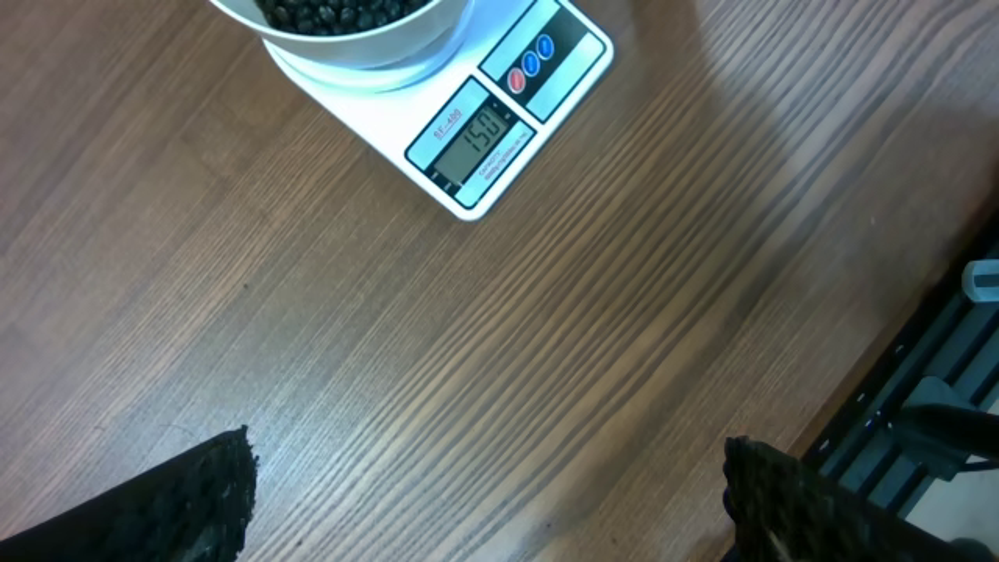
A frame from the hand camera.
Q1. What side-to-side motion aligns the claw with the white bowl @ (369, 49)?
A1. The sideways correction needed to align the end effector with the white bowl is 67mm to the left.

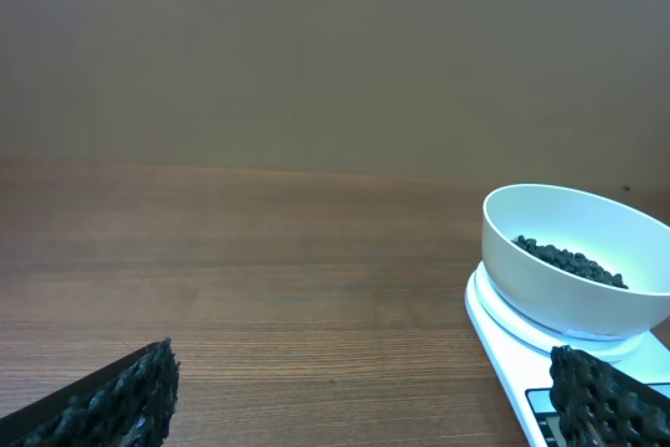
Q2. What side-to-side motion aligns the claw with the white bowl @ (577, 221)?
A2. The sideways correction needed to align the end effector with the white bowl is 199mm to the right.

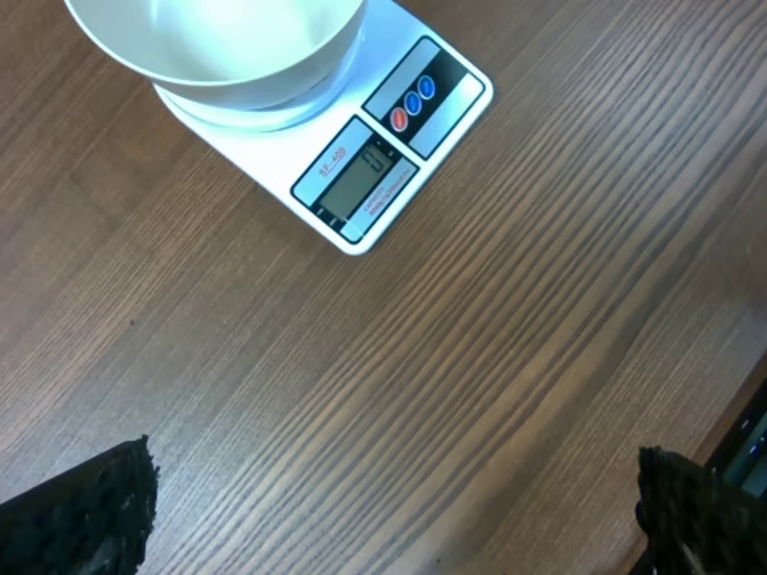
Q3. What side-to-side motion aligns the claw with the small white digital scale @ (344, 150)?
A3. The sideways correction needed to align the end effector with the small white digital scale is 40mm to the left.

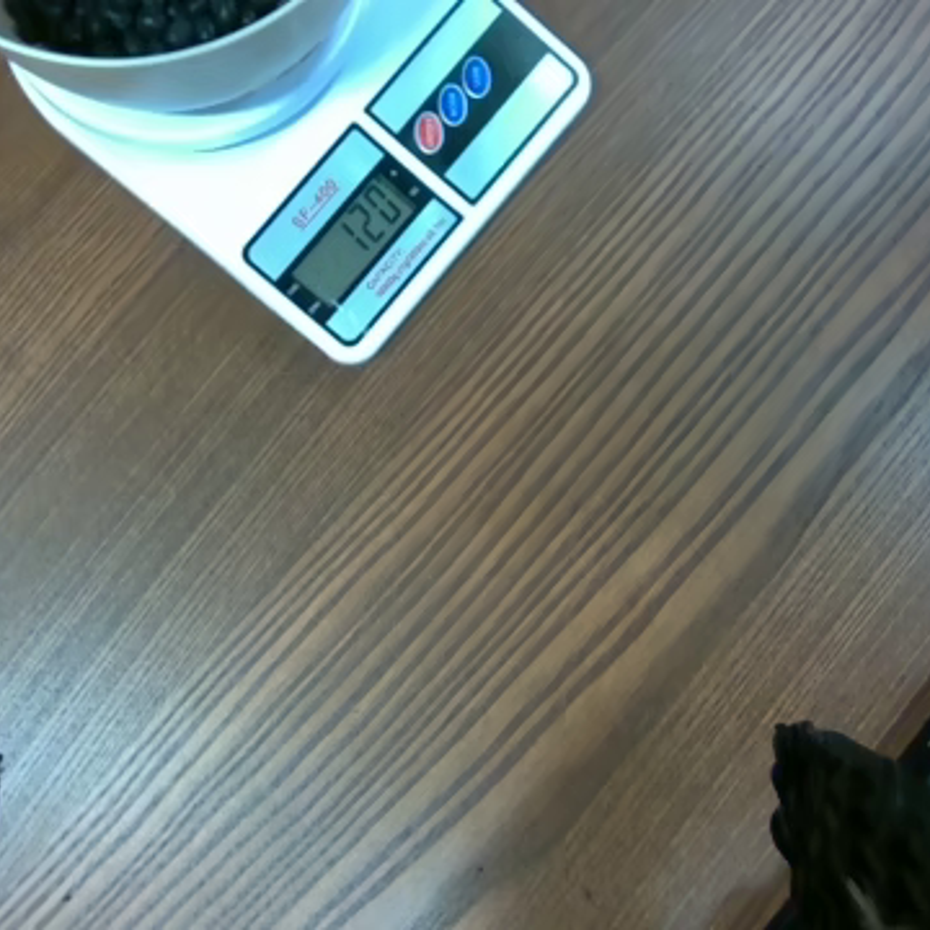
Q4. What side-to-side motion aligns the claw with the white bowl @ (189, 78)?
A4. The sideways correction needed to align the end effector with the white bowl is 65mm to the left.

